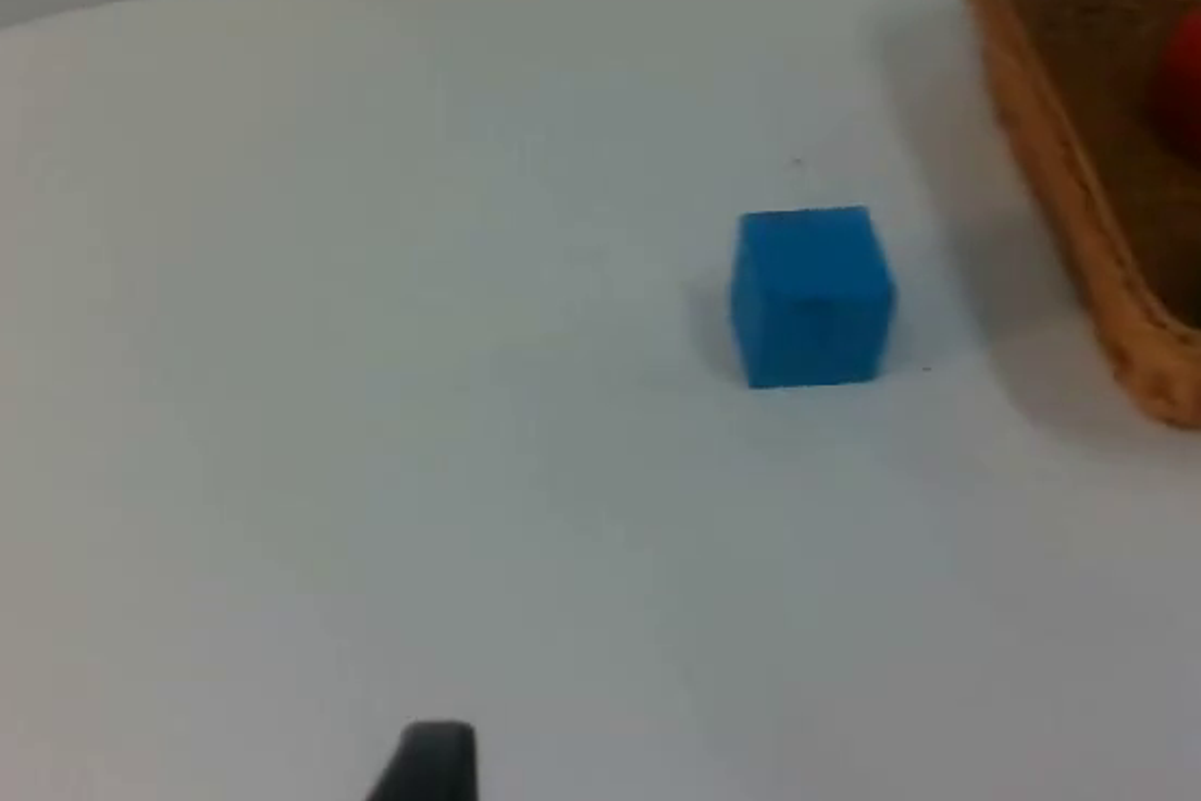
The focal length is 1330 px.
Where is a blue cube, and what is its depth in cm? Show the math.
Pixel: (812, 279)
Endpoints: (808, 212), (818, 384)
Span in the image = sqrt((818 - 808)^2 + (384 - 212)^2) = 172 px
Physical span: about 6.6 cm
Distance = focal length * physical span / span in the image = 1330 * 6.6 / 172 = 51.0 cm
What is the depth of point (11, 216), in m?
0.606
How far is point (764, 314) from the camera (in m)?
0.495
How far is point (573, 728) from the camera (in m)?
0.434
